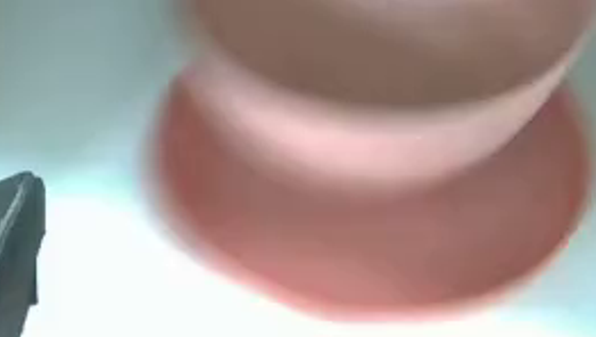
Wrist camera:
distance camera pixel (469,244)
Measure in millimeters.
Approx. 266 mm

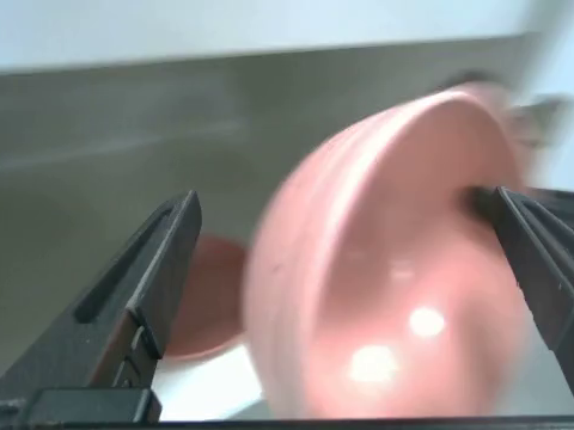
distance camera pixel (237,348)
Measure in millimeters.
Approx. 356 mm

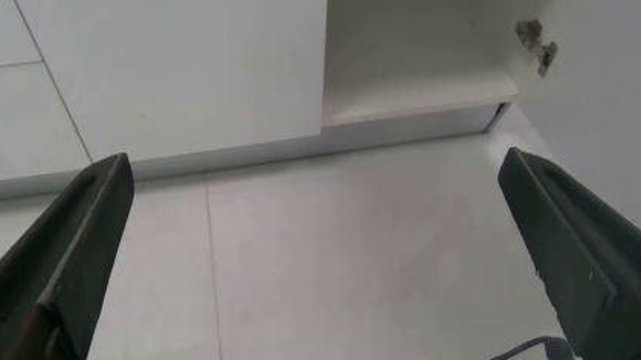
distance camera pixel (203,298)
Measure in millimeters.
Approx. 772 mm

